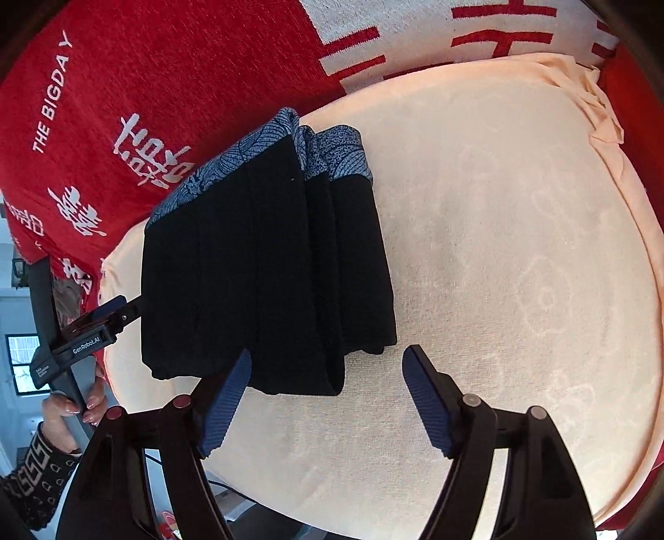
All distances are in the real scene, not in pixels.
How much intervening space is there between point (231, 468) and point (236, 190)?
32.9cm

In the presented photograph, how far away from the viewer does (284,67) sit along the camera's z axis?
0.16 m

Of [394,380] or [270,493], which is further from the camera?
[270,493]

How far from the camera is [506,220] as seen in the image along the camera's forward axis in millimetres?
138

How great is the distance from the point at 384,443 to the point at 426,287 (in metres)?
0.12

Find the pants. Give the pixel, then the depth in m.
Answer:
(265, 283), 0.157 m

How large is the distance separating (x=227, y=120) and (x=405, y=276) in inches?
9.27

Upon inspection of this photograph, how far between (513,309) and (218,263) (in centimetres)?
21.0

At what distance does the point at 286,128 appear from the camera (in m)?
0.15

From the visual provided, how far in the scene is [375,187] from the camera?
18.8cm

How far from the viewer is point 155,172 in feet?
0.95

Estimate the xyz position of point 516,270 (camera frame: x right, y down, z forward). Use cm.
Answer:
(12.2, -0.8, 13.3)

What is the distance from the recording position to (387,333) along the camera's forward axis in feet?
0.50

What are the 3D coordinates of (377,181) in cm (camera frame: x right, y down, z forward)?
(3.9, -7.9, 18.8)

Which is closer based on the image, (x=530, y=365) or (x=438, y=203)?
(x=530, y=365)

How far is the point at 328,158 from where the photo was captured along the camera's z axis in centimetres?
16.5

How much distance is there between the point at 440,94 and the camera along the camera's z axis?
16.2 centimetres
